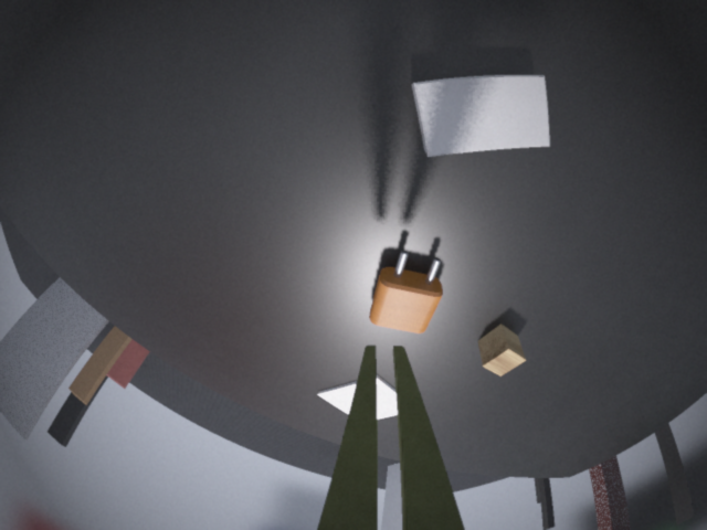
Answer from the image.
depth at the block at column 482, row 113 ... 9.7 cm.
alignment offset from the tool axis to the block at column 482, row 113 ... 3.8 cm right; 10.7 cm up.
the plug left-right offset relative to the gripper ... 1.3 cm right.
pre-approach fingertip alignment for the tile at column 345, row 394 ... 2.6 cm left; 14.0 cm down.
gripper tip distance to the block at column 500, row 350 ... 9.8 cm.
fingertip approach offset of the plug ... 3.4 cm.
